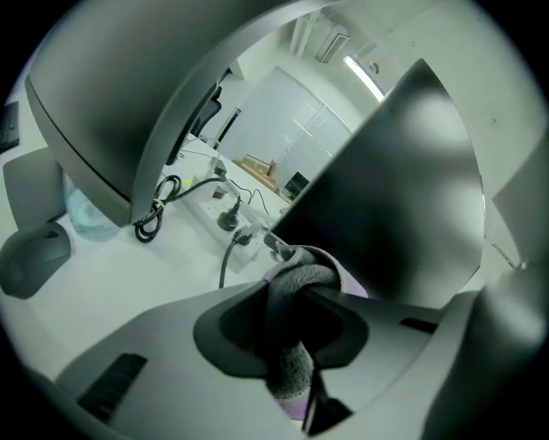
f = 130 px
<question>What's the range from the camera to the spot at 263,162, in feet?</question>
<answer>7.3 feet.</answer>
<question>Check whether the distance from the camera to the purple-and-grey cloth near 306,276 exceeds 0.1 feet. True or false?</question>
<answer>True.</answer>
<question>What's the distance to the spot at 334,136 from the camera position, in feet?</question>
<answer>7.1 feet.</answer>
